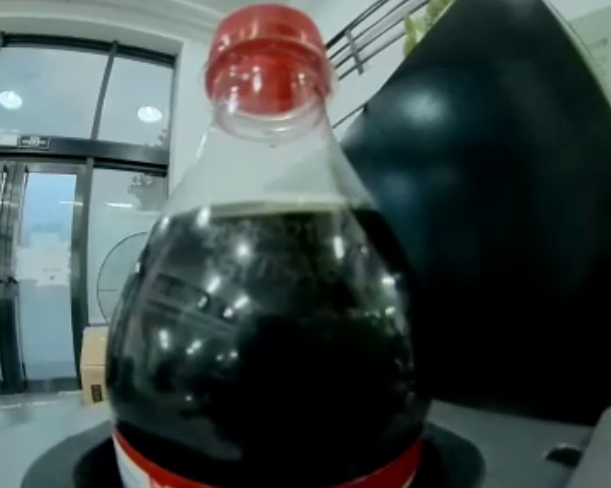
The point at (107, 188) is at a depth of 93 in.
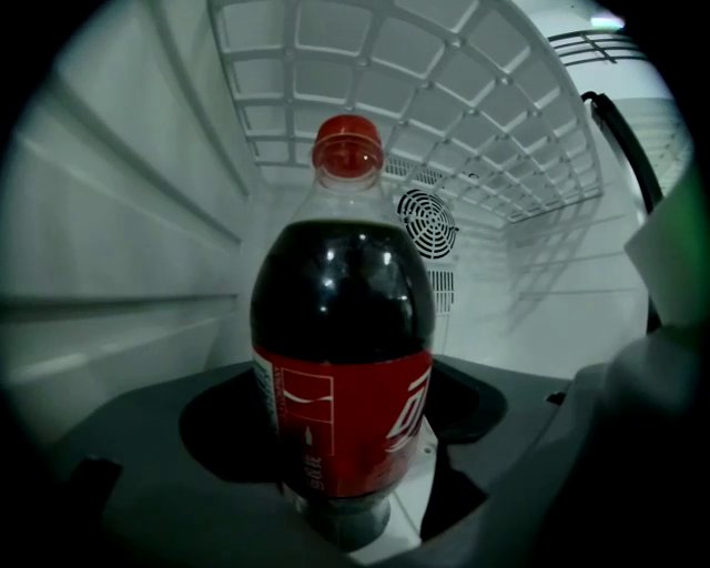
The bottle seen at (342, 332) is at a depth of 2 in.
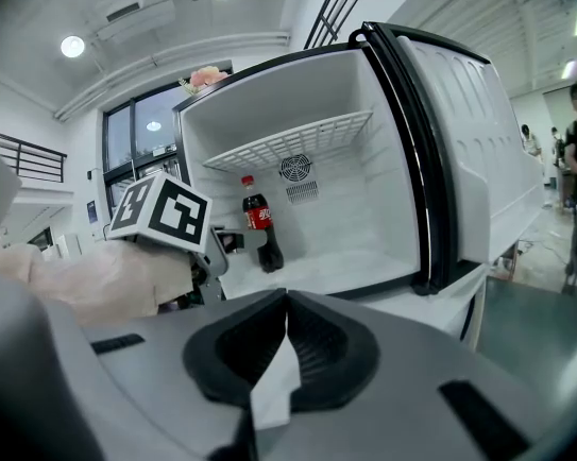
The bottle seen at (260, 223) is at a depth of 14 in.
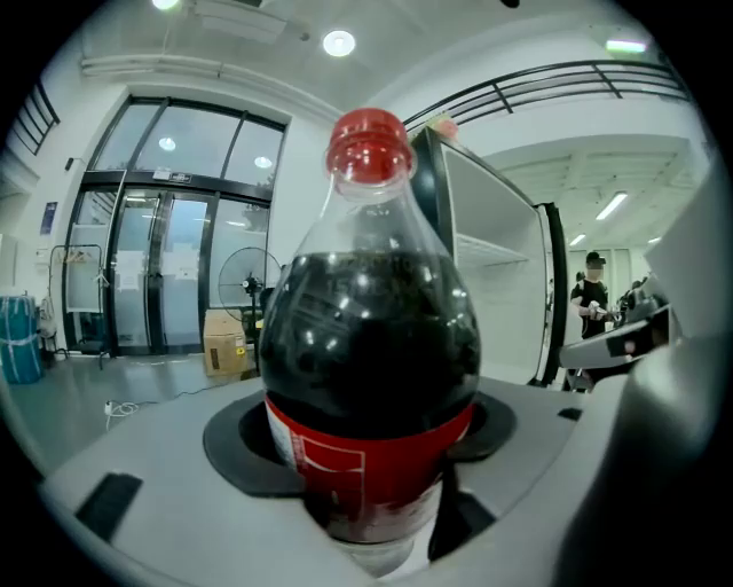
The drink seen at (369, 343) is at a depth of 3 in.
